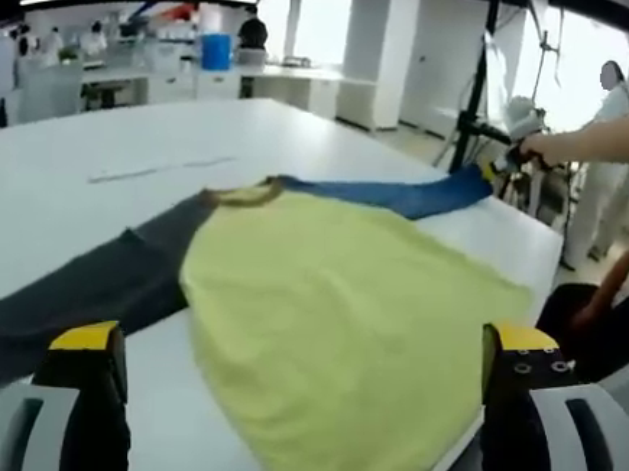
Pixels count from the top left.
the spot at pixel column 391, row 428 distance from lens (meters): 0.19
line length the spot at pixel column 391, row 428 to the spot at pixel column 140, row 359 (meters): 0.19
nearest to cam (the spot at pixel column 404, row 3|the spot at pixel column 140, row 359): spot at pixel column 140, row 359
